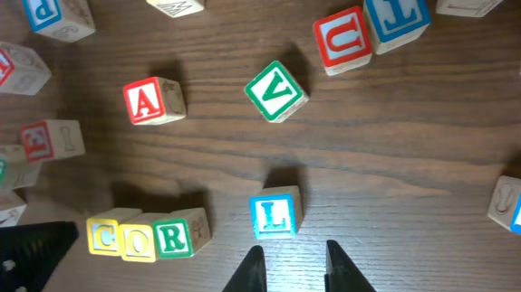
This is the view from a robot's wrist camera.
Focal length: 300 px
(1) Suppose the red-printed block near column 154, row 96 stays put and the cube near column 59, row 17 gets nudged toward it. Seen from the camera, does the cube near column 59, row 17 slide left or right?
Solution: Right
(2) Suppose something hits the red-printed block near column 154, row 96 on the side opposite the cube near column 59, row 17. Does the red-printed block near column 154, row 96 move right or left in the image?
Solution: Left
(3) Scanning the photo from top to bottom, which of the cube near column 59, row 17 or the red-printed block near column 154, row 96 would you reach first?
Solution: The cube
